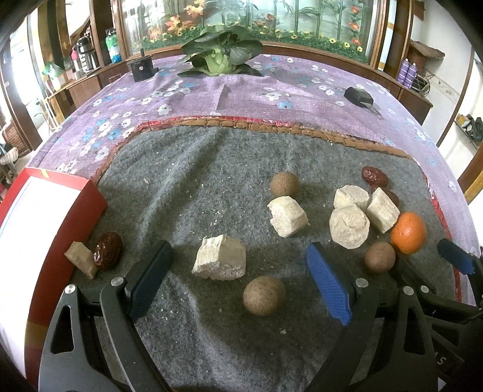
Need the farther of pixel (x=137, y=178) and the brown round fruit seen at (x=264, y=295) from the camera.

Pixel (x=137, y=178)

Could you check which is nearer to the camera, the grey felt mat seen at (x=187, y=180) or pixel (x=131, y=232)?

Pixel (x=131, y=232)

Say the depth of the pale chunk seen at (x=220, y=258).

0.088 m

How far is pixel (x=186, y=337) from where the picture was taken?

0.081 m

